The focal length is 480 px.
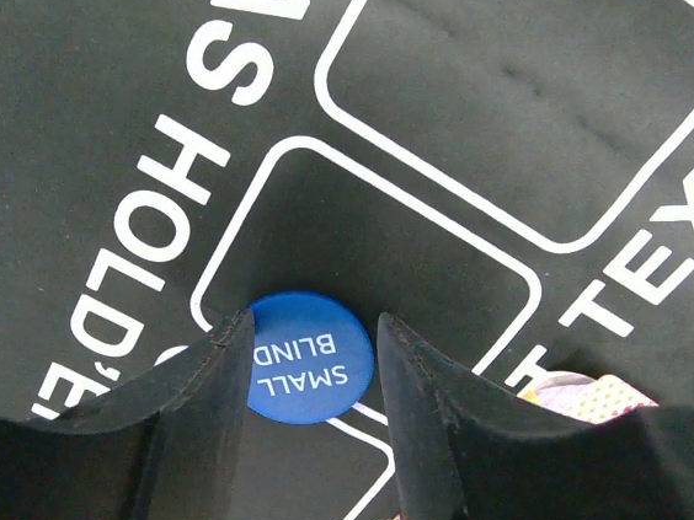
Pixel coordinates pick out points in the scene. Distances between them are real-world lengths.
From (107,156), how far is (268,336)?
0.071 m

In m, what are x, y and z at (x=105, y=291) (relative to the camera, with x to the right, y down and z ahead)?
(-0.077, 0.010, 0.149)

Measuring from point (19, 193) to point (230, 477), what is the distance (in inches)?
4.08

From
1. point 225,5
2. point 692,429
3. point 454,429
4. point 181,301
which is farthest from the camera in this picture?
point 181,301

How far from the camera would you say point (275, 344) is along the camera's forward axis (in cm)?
15.0

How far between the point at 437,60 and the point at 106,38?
8.7 cm

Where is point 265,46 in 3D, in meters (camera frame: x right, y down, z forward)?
(-0.021, -0.056, 0.125)

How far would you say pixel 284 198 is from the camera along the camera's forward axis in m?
0.139

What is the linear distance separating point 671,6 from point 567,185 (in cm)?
4.8

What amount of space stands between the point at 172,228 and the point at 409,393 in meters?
0.088

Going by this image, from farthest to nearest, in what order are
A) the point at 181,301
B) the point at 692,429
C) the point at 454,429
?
1. the point at 181,301
2. the point at 454,429
3. the point at 692,429

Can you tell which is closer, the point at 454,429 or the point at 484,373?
the point at 454,429

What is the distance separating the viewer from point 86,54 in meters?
0.124

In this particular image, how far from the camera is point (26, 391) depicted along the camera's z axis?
16.3 cm

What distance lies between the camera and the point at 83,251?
14.4cm

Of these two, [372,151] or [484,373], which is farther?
[484,373]

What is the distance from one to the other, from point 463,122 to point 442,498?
0.098m

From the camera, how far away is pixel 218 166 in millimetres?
136

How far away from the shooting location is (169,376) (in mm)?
91

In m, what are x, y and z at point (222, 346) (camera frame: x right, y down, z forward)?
(-0.029, 0.020, 0.109)

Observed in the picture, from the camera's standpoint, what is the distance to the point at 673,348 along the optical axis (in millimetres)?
160

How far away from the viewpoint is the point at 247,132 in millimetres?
132

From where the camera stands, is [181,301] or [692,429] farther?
[181,301]
